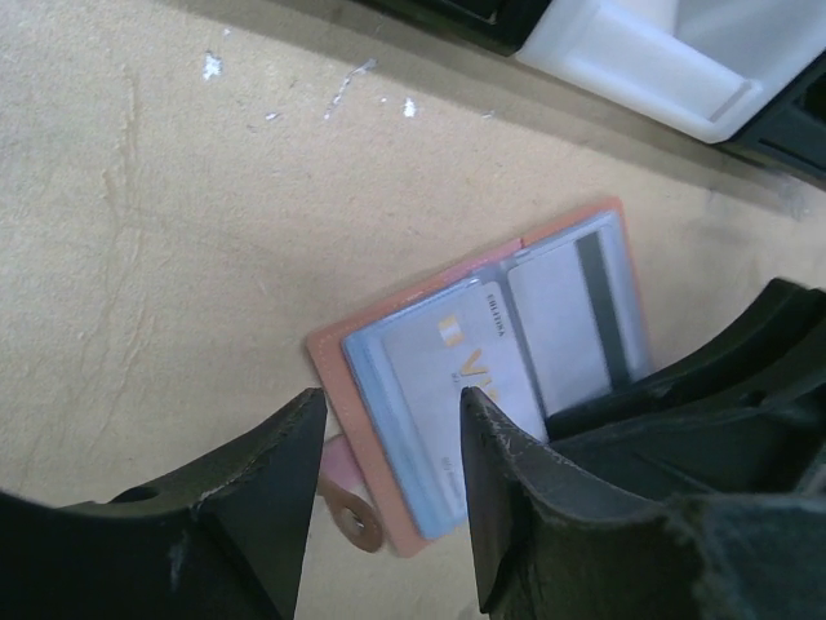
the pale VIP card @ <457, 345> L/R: Right.
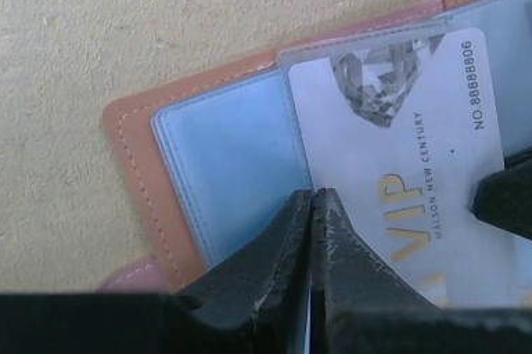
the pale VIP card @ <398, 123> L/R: Right.
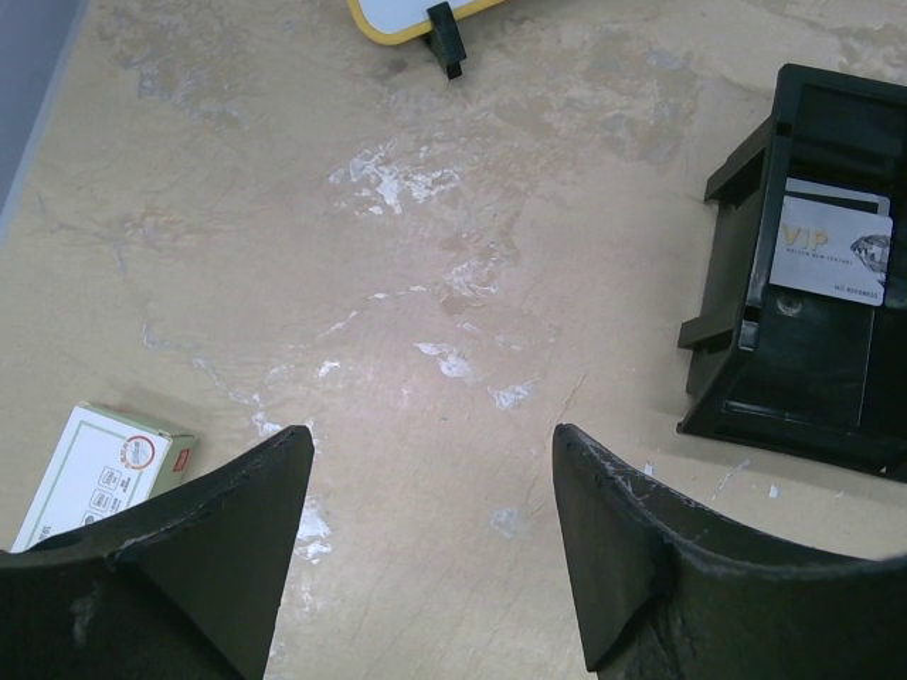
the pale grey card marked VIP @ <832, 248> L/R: Right.
